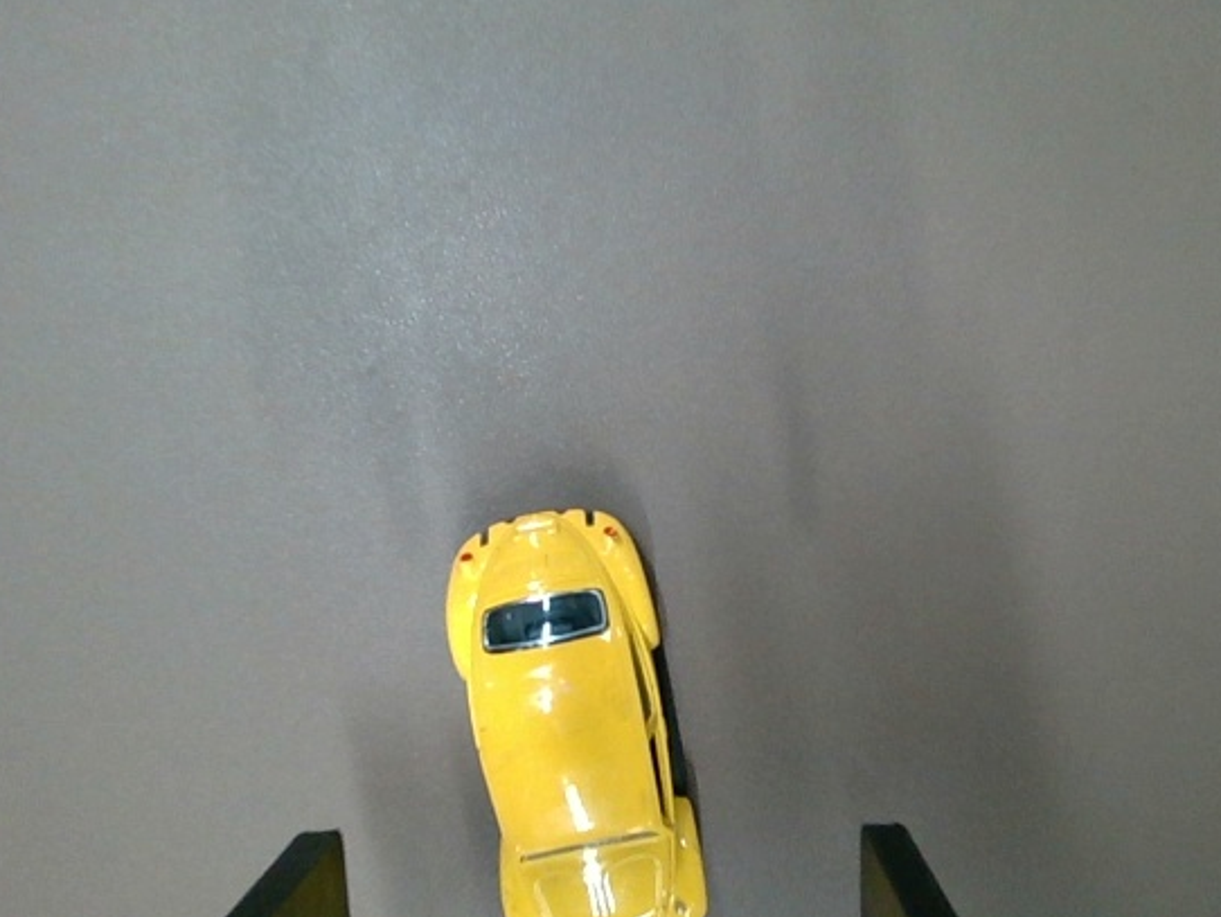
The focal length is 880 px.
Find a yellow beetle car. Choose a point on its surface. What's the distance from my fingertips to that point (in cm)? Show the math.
Where the fingertips would meet: pixel (608, 839), depth ≈ 16.4 cm
Yellow beetle car: pixel (553, 625), depth ≈ 18.8 cm
Ahead = object depth − fingertip depth = 18.8 − 16.4 = 2.4 cm
Right of the fingertips ≈ -1.3 cm
Down from the fingertips ≈ -3.8 cm
Distance = √(ahead² + right² + down²) = √(2.4² + (-1.3)² + (-3.8)²) = 4.7 cm
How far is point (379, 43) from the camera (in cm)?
20.3
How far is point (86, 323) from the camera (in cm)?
20.5
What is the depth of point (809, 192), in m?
0.212
